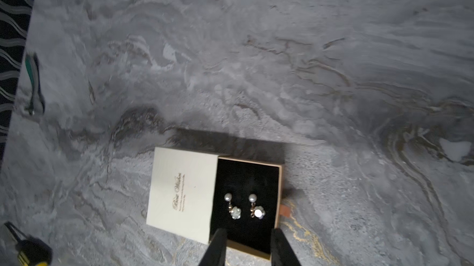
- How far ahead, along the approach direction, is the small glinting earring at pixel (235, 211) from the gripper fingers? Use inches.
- 3.2in
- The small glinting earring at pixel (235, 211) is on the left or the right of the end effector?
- Left
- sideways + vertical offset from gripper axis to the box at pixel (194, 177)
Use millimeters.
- 65mm left / 43mm down
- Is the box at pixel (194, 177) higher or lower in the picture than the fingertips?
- Higher
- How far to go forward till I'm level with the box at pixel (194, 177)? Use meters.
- 0.102m
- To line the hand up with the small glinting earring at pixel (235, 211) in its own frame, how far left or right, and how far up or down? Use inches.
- 0.7in left / 2.7in down
